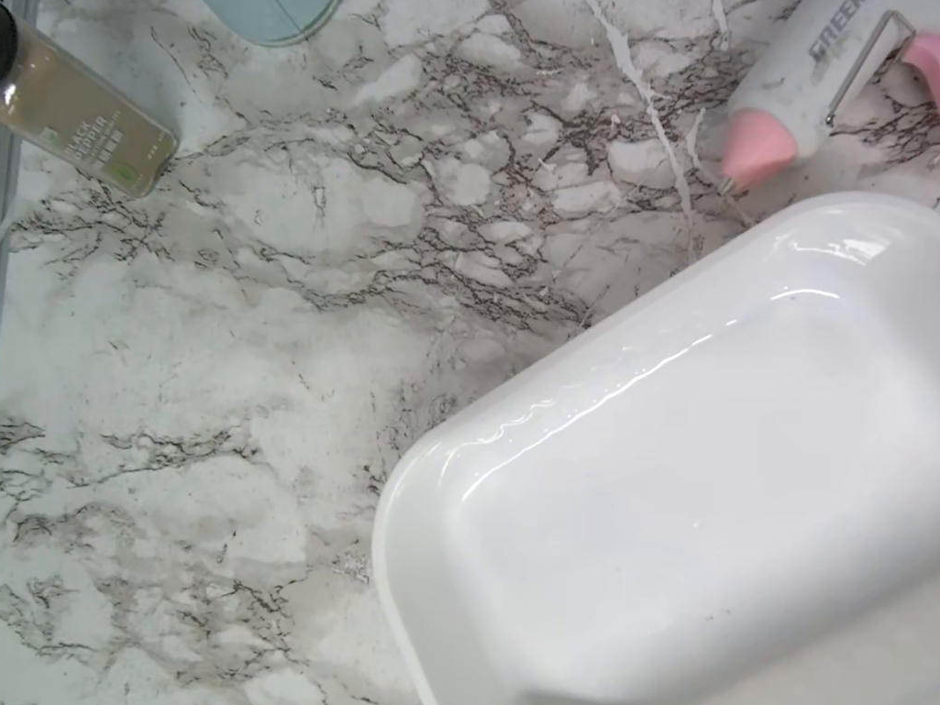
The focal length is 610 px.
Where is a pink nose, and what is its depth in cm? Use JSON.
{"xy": [763, 148], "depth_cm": 24.8}
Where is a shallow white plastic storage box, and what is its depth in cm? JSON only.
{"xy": [787, 518], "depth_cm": 26.1}
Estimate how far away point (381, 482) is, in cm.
30.3
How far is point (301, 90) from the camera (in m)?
0.328
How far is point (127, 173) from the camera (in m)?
0.323
